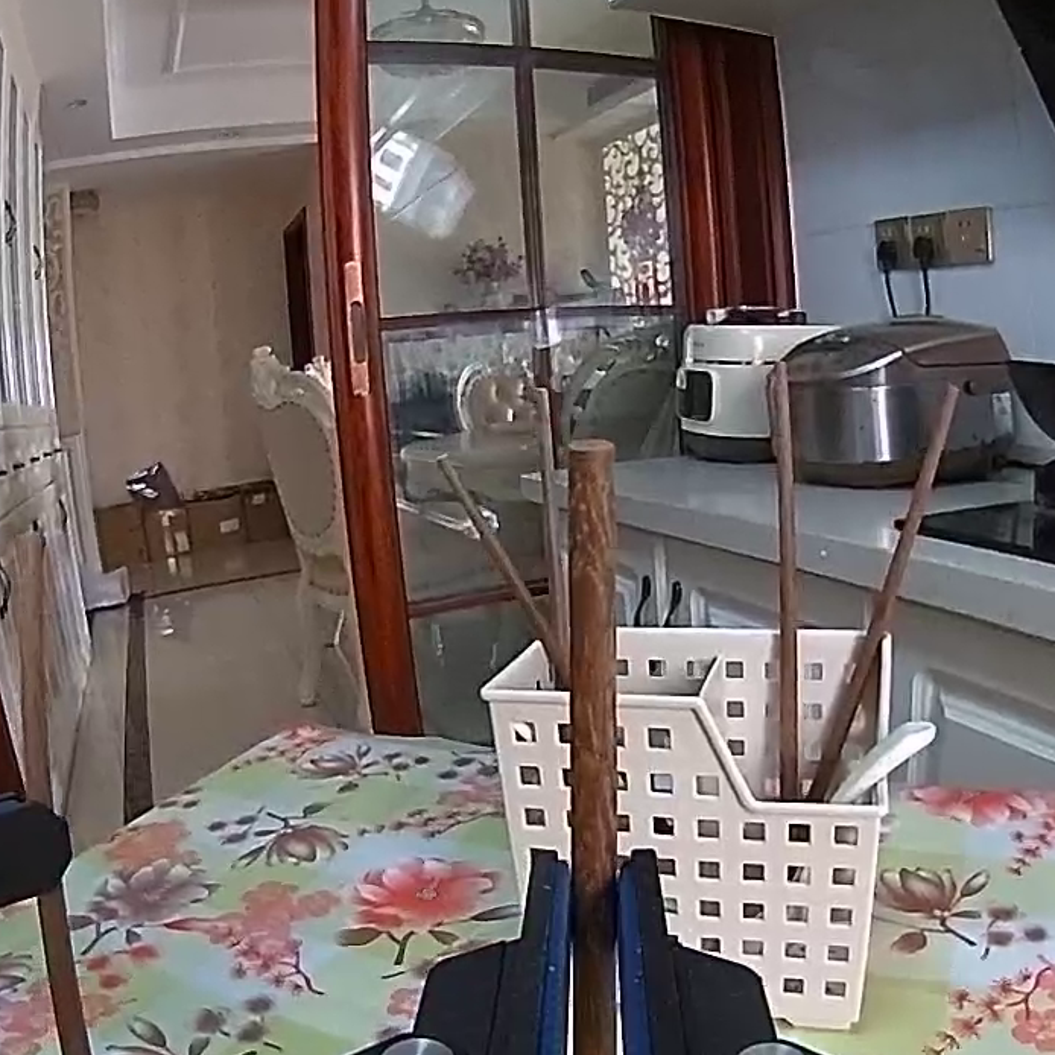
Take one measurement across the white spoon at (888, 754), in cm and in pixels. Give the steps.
Real size ≈ 4.9 cm
Edge pixels: (829, 800), (931, 722)
Apparent size = sqrt((931 - 829)^2 + (800 - 722)^2) = 128 px
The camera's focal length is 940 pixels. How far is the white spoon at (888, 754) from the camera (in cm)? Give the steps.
Distance from the camera = focal length * real size / apparent size = 940 * 4.9 / 128 = 36.0 cm
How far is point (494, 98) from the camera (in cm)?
148.6
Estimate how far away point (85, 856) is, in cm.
53.6
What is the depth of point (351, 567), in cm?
157.7
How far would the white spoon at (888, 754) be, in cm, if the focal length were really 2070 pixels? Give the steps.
Distance from the camera = focal length * real size / apparent size = 2070 * 4.9 / 128 = 79.2 cm
